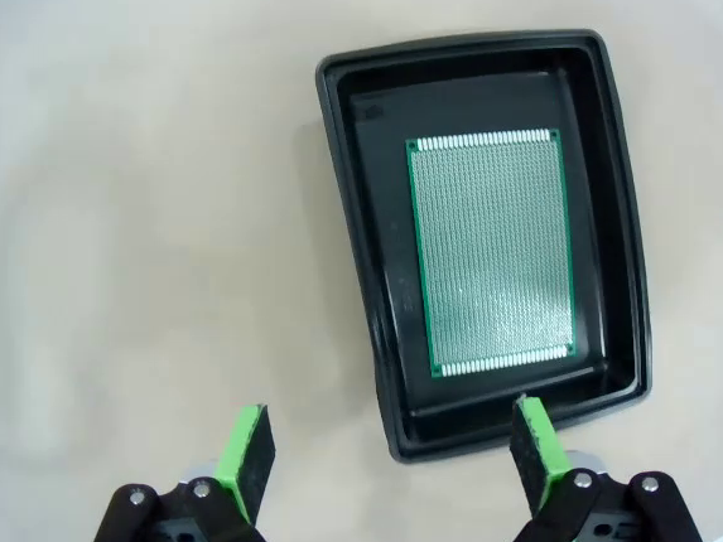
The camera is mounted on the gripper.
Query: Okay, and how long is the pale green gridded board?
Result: About 4.7 inches.
